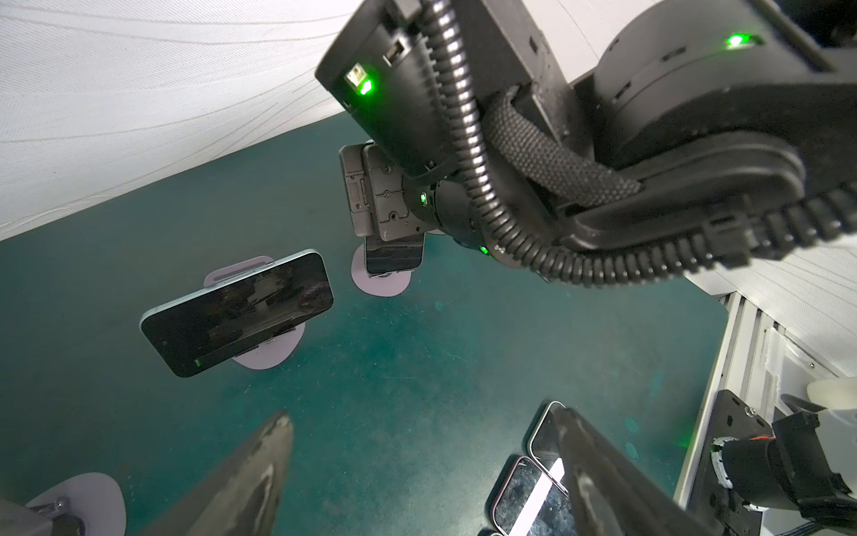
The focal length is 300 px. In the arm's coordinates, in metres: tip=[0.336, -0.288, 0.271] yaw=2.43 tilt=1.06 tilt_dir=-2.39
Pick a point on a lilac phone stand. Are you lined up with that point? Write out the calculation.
Lilac phone stand: pixel (269, 354)
Spot straight below the gripper: (370, 459)
Error right in the picture ≈ -0.121 m
Error up in the picture ≈ 0.093 m
Picture right, in the arm's axes = (cos(yaw), sin(yaw)) = (cos(2.43), sin(2.43)) = (-0.757, 0.653)
Picture up, in the arm's axes = (-sin(yaw), cos(yaw)) = (-0.653, -0.757)
Move = error right × picture right + error up × picture up = -0.121 × (-0.757, 0.653) + 0.093 × (-0.653, -0.757) = (0.031, -0.149) m
Goal = tip + move = (0.336, -0.288) + (0.031, -0.149) = (0.367, -0.437) m
Distance to move = √(0.031² + (-0.149)²) = 0.152 m
Lined up (within 0.02 m)? 0.152 ≥ 0.02, so no
